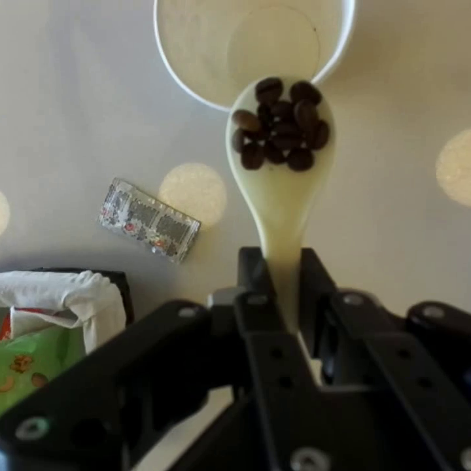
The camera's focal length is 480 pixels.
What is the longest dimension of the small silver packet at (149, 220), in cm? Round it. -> 8 centimeters
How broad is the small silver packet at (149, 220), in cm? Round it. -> 3 centimeters
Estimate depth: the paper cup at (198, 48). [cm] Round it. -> 27 centimeters
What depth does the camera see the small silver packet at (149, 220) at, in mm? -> 355 millimeters
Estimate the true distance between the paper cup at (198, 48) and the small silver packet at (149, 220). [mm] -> 132 millimeters
